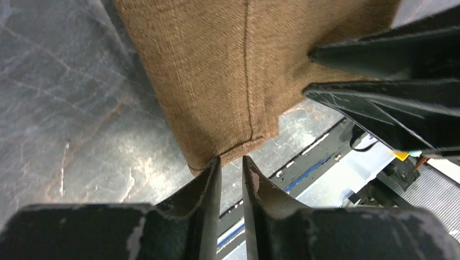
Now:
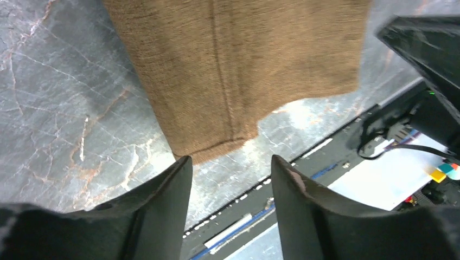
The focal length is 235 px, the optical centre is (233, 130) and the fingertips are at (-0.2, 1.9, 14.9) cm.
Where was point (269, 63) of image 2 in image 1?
[295, 55]
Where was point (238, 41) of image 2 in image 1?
[268, 33]
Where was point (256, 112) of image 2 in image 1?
[276, 110]
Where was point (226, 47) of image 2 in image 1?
[256, 40]
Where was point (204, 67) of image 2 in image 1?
[230, 65]
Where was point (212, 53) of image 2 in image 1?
[240, 48]
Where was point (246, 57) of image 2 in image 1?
[273, 50]
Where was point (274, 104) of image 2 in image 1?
[293, 100]
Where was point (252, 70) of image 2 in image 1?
[278, 64]
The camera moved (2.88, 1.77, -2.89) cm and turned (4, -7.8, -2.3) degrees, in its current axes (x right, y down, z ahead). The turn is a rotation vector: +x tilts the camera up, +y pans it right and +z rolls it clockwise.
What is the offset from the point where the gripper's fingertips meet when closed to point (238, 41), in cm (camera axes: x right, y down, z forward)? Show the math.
Same point in image 1: (268, 33)
Lens distortion: small
Without the rotation = (268, 33) rotated by (-4, 7.8, 2.3) degrees = (304, 51)
Disparity in x = 304 − 238 = 66 px
Pixels from centre = 304 − 233 = 71 px
Depth = (focal length × move right − pixels from centre × move ahead) ÷ disparity = (235 × 2.88 − 71 × (-2.89)) ÷ 66 = (676.8 − (-205.19)) ÷ 66 = 881.99 ÷ 66 = 13.4 cm
Right of the camera = (x − centre x) × depth ÷ focal length = (238 − 233) × 13.4 ÷ 235 = 0.3 cm
Down from the camera = (y − centre y) × depth ÷ focal length = (41 − 130) × 13.4 ÷ 235 = -5.1 cm
Offset = (right, down, depth) − fingertips = (0.3, -5.1, 13.4) − (-0.2, 1.9, 14.9) = (0.5, -7.0, -1.5) cm
Would closing now pinch that exact spot? no
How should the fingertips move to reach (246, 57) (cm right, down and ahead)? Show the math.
Same point in image 1: (273, 50)
Lens distortion: small
Without the rotation = (273, 50) rotated by (-4, 7.8, 2.3) degrees = (309, 68)
Disparity in x = 309 − 246 = 63 px
Pixels from centre = 309 − 233 = 76 px
Depth = (focal length × move right − pixels from centre × move ahead) ÷ disparity = (235 × 2.88 − 76 × (-2.89)) ÷ 63 = (676.8 − (-219.64)) ÷ 63 = 896.44 ÷ 63 = 14.2 cm
Right of the camera = (x − centre x) × depth ÷ focal length = (246 − 233) × 14.2 ÷ 235 = 0.8 cm
Down from the camera = (y − centre y) × depth ÷ focal length = (57 − 130) × 14.2 ÷ 235 = -4.4 cm
Offset = (right, down, depth) − fingertips = (0.8, -4.4, 14.2) − (-0.2, 1.9, 14.9) = (1.0, -6.3, -0.7) cm
Would closing now pinch that exact spot? no
